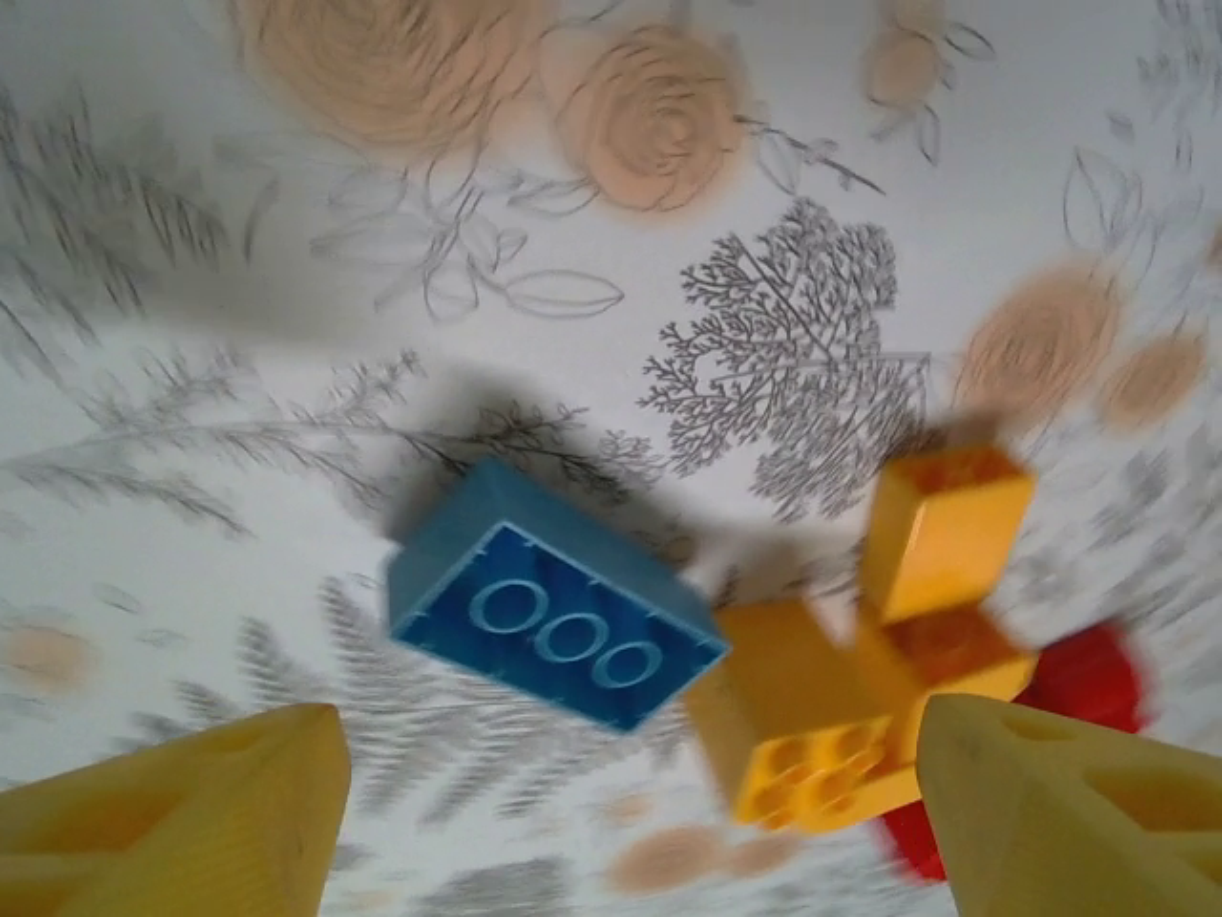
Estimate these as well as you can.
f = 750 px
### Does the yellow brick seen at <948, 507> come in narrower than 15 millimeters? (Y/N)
N

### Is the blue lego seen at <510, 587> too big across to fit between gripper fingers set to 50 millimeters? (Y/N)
N

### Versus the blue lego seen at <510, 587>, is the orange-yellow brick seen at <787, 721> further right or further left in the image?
right

